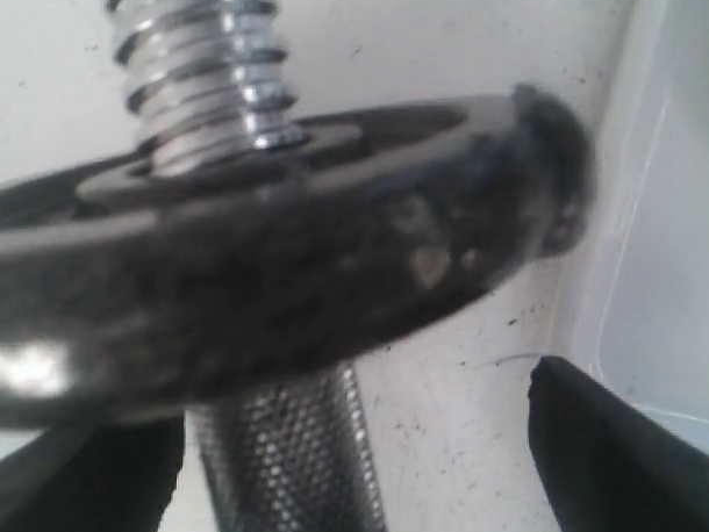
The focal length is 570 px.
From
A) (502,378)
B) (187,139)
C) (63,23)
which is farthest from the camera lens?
(502,378)

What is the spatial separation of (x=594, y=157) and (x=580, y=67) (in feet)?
0.080

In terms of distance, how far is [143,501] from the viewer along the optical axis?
0.318 ft

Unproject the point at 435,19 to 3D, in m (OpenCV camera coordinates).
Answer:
(0.021, -0.064, 0.148)

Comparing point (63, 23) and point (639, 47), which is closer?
point (63, 23)

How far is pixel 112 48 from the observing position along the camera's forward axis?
0.131 m

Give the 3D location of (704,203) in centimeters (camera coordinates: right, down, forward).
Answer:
(9.9, -1.8, 16.4)

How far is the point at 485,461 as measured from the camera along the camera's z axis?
157 mm

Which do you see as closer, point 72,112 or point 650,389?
point 72,112

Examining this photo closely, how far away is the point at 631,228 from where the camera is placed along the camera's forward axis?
0.523ft

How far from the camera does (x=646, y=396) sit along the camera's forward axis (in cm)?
16.0

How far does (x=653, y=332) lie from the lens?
0.162m

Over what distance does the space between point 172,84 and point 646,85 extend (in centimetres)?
13.4

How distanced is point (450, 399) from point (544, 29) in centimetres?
10.2

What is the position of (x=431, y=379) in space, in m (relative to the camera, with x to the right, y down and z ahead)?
(0.020, 0.030, 0.153)

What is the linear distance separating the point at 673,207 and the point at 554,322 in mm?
48

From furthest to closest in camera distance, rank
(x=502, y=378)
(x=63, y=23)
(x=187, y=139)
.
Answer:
(x=502, y=378) > (x=63, y=23) > (x=187, y=139)

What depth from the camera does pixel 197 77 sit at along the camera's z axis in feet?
0.265

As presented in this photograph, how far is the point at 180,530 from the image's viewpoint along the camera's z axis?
13.2cm

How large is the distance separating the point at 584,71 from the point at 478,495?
0.385 feet

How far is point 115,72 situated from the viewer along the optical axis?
0.434 ft
